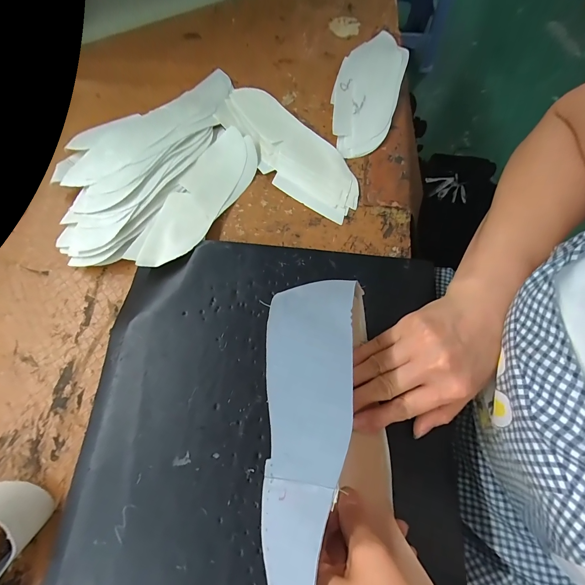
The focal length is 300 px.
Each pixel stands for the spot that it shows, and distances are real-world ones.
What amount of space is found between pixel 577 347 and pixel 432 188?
3.518ft

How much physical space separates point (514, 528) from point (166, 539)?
0.314 m

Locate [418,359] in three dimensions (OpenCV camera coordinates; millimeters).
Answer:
(98, 53, 237)

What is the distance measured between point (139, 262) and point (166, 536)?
23.6cm

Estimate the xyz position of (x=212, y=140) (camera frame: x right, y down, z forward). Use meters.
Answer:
(-0.100, -0.189, 0.379)

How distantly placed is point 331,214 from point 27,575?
1.395 feet

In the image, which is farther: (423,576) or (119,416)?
(119,416)

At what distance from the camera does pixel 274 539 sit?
194 millimetres

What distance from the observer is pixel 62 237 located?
32.0cm

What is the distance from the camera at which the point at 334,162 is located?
391mm

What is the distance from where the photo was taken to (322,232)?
1.176ft

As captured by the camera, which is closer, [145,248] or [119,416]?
[119,416]

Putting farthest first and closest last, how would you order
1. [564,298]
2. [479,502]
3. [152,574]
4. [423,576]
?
[479,502], [152,574], [423,576], [564,298]

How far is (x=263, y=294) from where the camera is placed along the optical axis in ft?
1.019

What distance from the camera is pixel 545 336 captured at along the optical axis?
194 mm

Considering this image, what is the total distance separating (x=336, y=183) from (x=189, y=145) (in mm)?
181

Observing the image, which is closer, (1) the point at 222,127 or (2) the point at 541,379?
(2) the point at 541,379

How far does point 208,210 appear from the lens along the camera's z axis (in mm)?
347

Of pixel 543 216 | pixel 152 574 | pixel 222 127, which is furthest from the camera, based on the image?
pixel 222 127

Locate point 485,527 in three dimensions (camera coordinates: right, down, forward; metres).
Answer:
(0.193, 0.235, 0.304)

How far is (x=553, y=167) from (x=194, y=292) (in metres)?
0.348

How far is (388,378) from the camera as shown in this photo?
25.1 cm

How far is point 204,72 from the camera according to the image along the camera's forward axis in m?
0.445
